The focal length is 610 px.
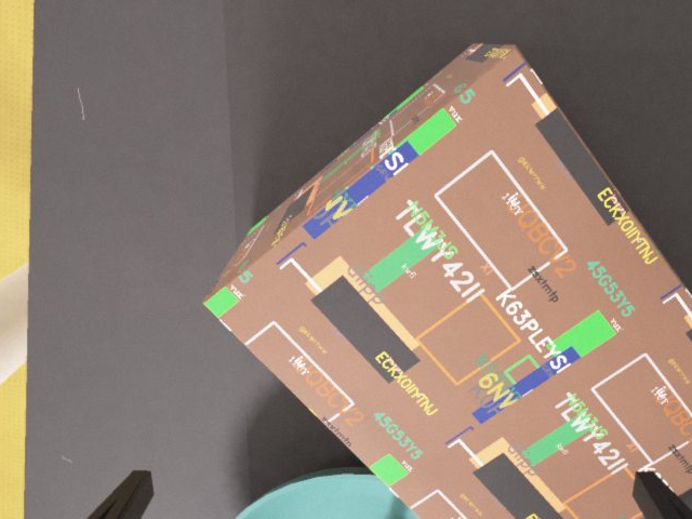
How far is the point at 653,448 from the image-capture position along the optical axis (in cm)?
23.5

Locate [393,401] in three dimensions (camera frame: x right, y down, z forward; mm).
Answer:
(18, 55, 233)

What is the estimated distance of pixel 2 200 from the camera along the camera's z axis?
104.4cm

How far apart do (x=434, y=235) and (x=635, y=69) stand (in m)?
0.145

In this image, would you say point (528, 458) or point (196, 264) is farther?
point (196, 264)

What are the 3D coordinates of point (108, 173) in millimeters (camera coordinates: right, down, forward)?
(-115, -42, 304)

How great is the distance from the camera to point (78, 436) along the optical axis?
358 mm

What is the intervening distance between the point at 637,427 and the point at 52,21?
0.304 meters

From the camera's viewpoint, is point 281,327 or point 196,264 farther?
point 196,264

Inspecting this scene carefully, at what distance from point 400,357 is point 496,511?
0.083 metres

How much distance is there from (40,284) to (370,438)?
0.197 metres

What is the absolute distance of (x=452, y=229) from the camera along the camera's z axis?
209 mm

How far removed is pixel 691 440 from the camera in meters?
0.233

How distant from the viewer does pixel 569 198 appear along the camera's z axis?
0.203m

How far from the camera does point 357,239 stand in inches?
8.34

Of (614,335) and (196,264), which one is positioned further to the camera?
(196,264)

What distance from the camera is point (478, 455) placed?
0.787 feet
